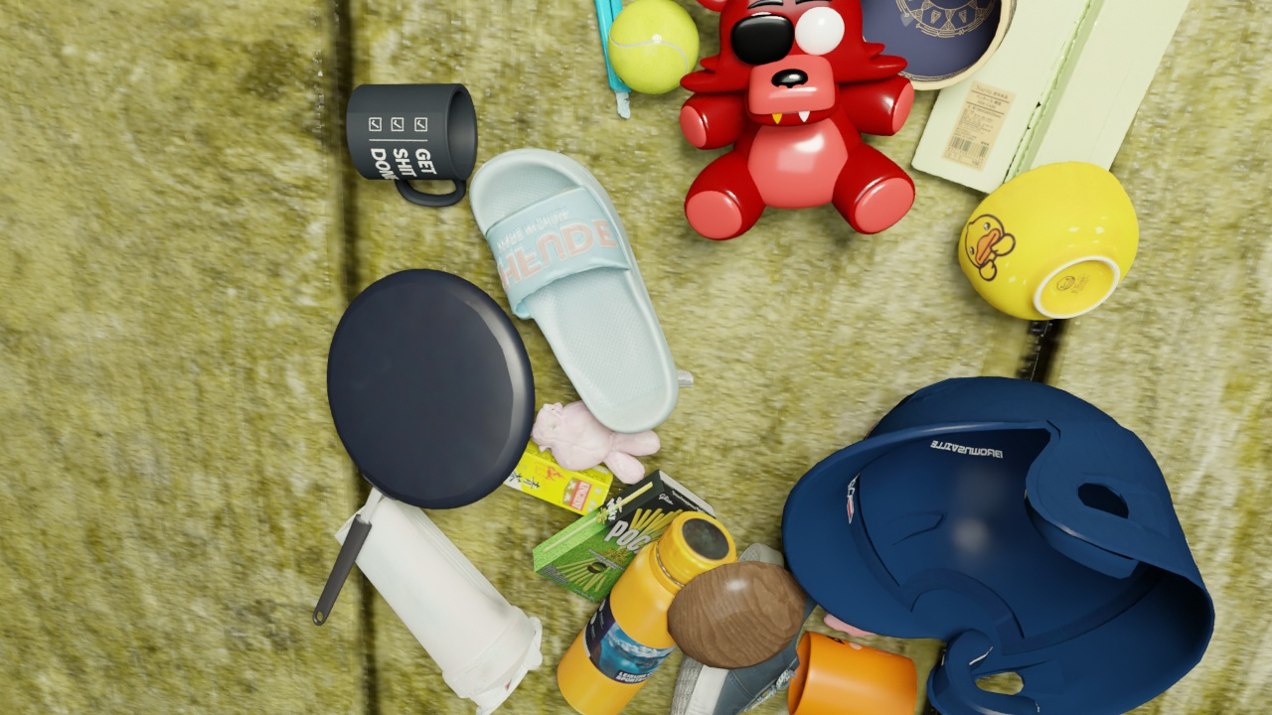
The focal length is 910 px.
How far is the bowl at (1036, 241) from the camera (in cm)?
63.7
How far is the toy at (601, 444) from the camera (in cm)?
78.8
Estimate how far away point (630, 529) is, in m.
0.802
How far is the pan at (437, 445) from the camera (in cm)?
76.6
